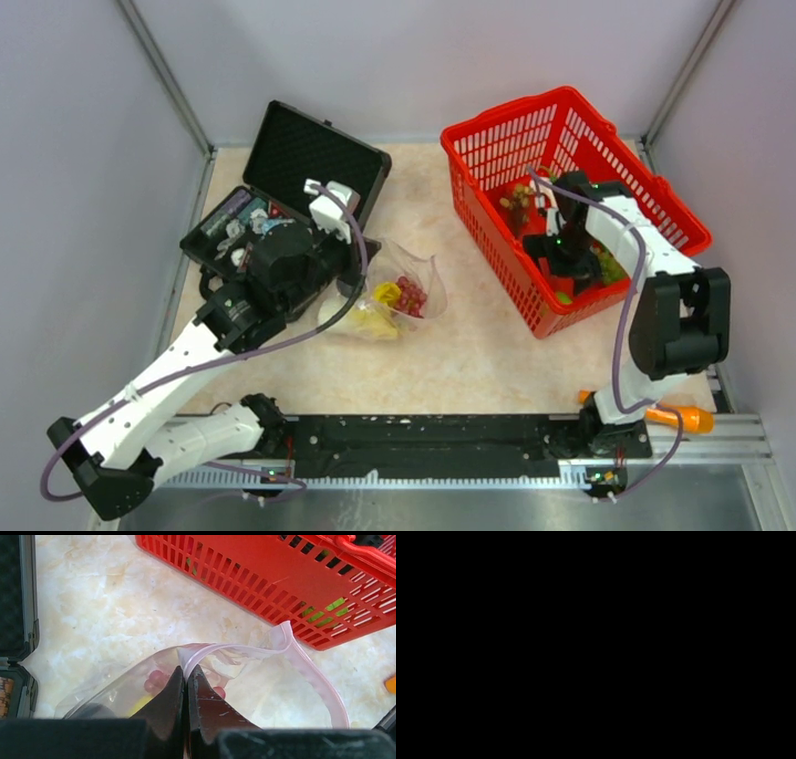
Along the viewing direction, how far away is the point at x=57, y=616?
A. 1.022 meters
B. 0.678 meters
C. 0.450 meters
C
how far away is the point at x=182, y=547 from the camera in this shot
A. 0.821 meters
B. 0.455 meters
B
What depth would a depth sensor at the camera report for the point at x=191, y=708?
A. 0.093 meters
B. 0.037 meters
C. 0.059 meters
A
